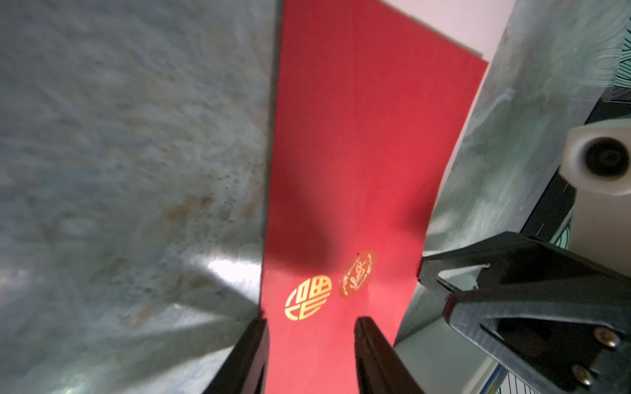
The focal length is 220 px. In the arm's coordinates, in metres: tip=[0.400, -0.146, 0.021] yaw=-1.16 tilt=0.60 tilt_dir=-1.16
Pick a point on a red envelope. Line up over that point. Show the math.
Red envelope: pixel (378, 84)
Going straight down, the gripper lands at: (292, 298)
Error right in the picture ≈ 0.038 m
Error up in the picture ≈ 0.087 m
Picture right, in the arm's axes = (cos(yaw), sin(yaw)) = (cos(-1.16), sin(-1.16)) = (0.399, -0.917)
Picture up, in the arm's axes = (-sin(yaw), cos(yaw)) = (0.917, 0.399)
Move = error right × picture right + error up × picture up = 0.038 × (0.399, -0.917) + 0.087 × (0.917, 0.399) = (0.095, 0.000) m
Target = tip + move = (0.400, -0.146) + (0.095, 0.000) = (0.495, -0.146) m
Distance to move = √(0.095² + 0.000²) = 0.095 m
Already lined up (within 0.02 m)? 0.095 ≥ 0.02, so no
